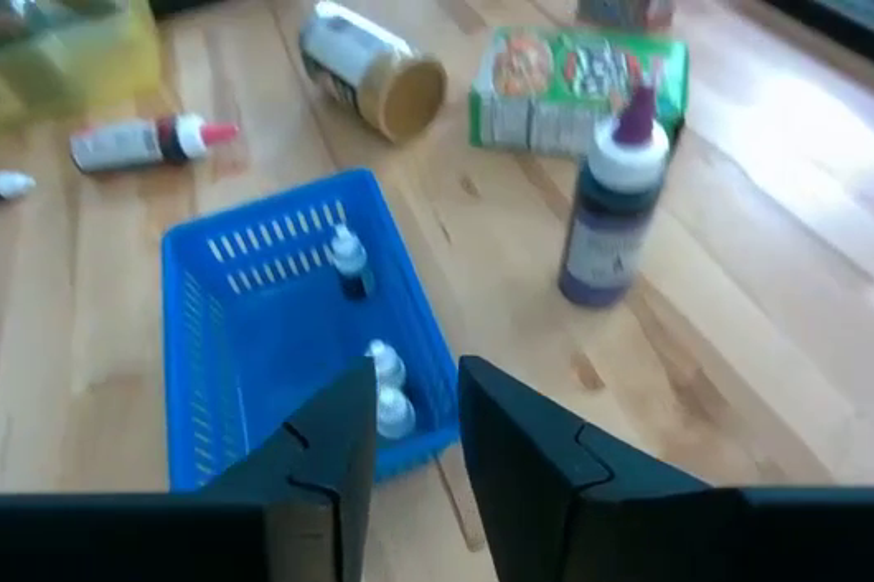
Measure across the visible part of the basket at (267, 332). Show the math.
True size: about 11.8 cm
Edge pixels: (163, 336), (435, 320)
Size in pixels = sqrt((435 - 163)^2 + (336 - 320)^2) = 272 px
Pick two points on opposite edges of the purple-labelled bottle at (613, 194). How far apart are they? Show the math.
True size: about 3.1 cm
Edge pixels: (578, 184), (653, 207)
Size in pixels = sqrt((653 - 578)^2 + (207 - 184)^2) = 78 px
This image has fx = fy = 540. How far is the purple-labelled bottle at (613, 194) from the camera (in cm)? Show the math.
Depth = focal length * true size / size in pixels = 540 * 3.1 / 78 = 21.5 cm
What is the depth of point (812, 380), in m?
0.236
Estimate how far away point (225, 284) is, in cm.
30.0
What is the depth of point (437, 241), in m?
0.318
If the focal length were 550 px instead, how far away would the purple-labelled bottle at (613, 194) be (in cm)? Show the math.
Depth = focal length * true size / size in pixels = 550 * 3.1 / 78 = 21.9 cm
